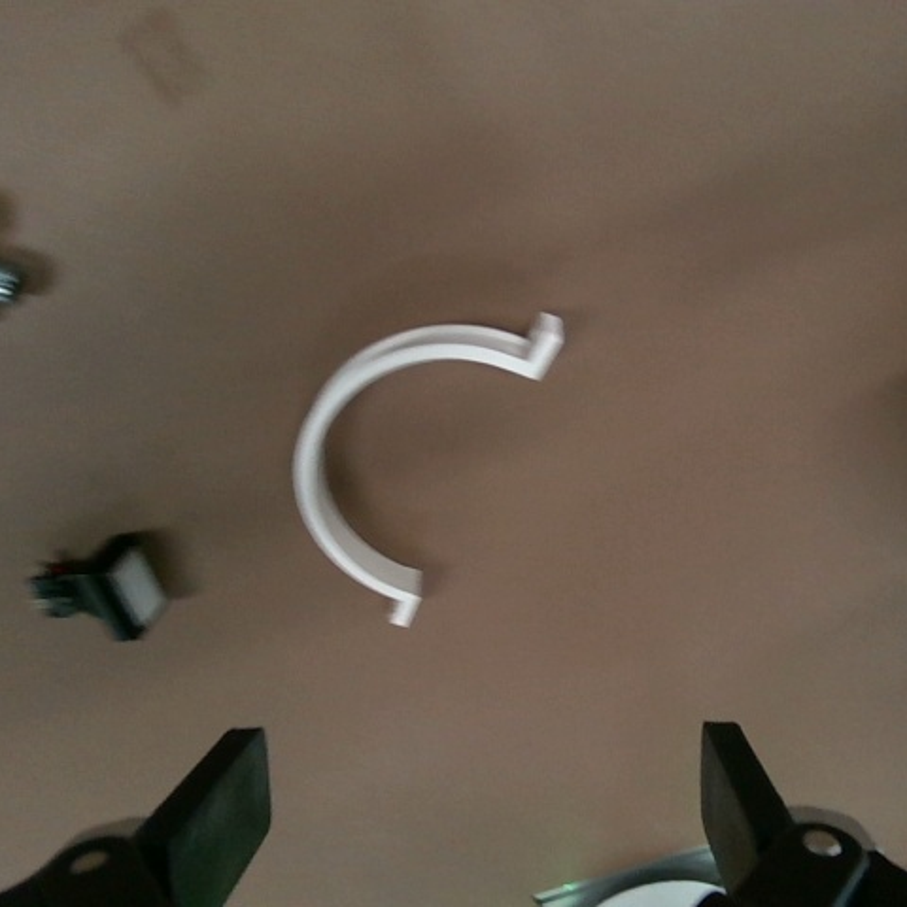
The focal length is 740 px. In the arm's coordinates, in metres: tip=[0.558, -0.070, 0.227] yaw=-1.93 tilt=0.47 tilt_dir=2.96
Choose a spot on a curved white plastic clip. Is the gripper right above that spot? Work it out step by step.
Curved white plastic clip: at (494, 348)
Where the gripper would land: (470, 358)
Gap right in the image: about 0.012 m
Gap up in the image: about 0.003 m
Image right, in the arm's axes = (cos(yaw), sin(yaw)) = (cos(-1.93), sin(-1.93)) = (-0.352, -0.936)
Image up, in the arm's axes = (-sin(yaw), cos(yaw)) = (0.936, -0.352)
Move = gap right * image right + gap up * image up = 0.012 * (-0.352, -0.936) + 0.003 * (0.936, -0.352) = (-0.001, -0.012) m
New position = tip + move = (0.558, -0.070) + (-0.001, -0.012) = (0.557, -0.082) m
Distance to move = sqrt((-0.001)^2 + (-0.012)^2) = 0.012 m
Lined up (within 0.02 m)? 0.012 < 0.02, so yes
